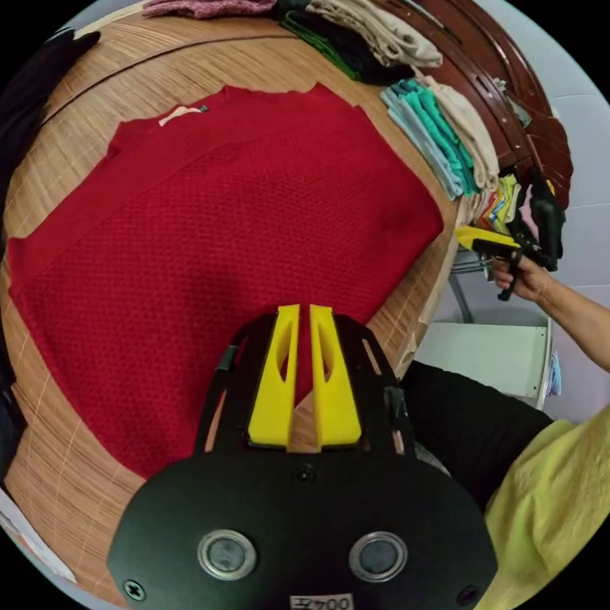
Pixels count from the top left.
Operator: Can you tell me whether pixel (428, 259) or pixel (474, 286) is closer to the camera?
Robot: pixel (428, 259)
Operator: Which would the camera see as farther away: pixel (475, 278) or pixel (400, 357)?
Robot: pixel (475, 278)
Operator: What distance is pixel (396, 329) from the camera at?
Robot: around 30.2cm
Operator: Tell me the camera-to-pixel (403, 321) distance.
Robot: around 31.1cm
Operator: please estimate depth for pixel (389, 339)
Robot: around 29.4cm
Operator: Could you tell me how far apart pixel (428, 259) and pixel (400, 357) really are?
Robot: around 19.6cm
